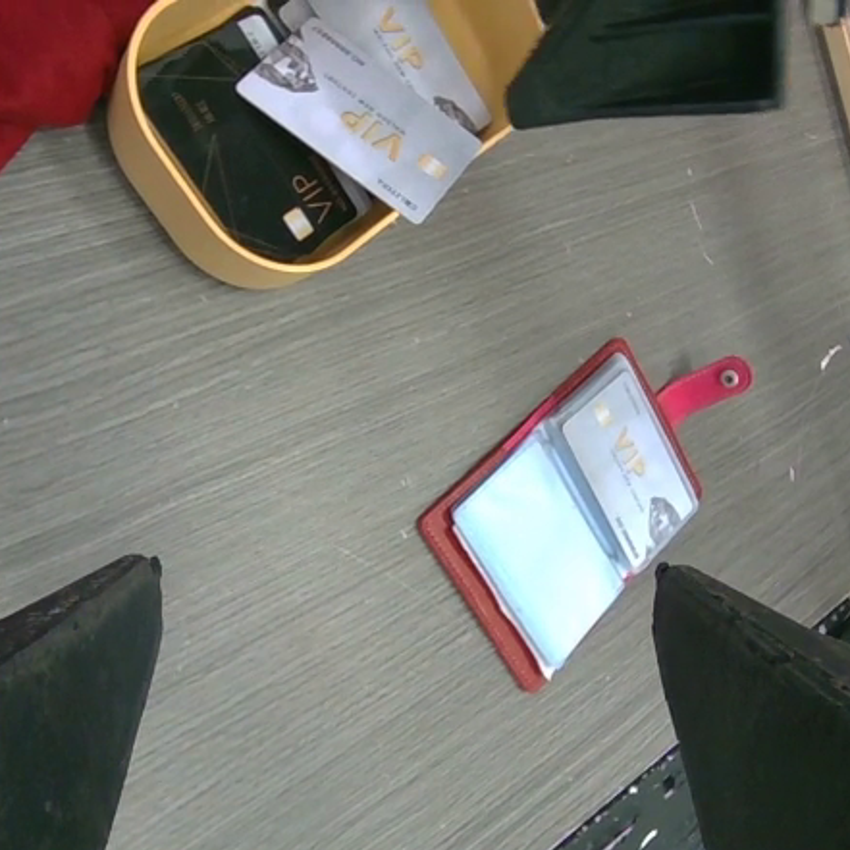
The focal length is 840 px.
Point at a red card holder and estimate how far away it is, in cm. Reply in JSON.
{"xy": [721, 380], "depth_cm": 44.4}
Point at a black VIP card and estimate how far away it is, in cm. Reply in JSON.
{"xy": [278, 201], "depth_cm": 31.8}
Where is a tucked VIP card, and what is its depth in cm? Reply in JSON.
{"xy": [318, 87], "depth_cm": 32.0}
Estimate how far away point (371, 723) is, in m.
0.350
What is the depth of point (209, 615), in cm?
31.5
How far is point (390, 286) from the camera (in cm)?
36.3
